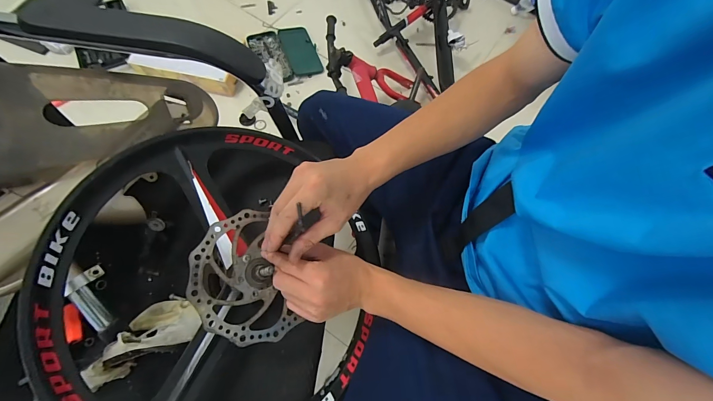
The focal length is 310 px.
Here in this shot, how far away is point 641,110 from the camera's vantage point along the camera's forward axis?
0.715 feet

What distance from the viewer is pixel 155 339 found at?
0.355 metres

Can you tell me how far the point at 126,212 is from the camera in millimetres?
419

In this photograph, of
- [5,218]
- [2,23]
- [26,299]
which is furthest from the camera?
[2,23]

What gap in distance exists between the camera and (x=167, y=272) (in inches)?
18.50

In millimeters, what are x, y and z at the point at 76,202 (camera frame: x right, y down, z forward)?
(-297, 2, 333)

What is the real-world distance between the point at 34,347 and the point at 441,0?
4.808 ft

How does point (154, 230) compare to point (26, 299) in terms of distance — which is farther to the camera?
point (154, 230)

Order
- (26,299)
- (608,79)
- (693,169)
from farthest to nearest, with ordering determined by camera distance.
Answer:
1. (26,299)
2. (608,79)
3. (693,169)

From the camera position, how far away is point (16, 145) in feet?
1.119

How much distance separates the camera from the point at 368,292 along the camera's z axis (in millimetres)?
364

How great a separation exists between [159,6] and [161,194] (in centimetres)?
128.3

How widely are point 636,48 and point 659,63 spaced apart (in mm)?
18

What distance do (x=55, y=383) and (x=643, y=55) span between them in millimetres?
547

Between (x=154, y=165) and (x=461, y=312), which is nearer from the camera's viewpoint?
(x=461, y=312)

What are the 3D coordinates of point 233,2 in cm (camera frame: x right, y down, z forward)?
(-51.8, -83.0, 131.7)

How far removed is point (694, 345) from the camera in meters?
0.199

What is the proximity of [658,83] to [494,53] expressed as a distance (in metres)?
1.349

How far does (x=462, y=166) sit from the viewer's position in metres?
0.490

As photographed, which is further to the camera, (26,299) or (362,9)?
(362,9)

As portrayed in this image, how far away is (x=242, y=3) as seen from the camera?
52.07 inches

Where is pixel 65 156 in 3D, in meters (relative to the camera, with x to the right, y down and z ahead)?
(-0.333, -0.050, 0.359)

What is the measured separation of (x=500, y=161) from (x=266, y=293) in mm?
360
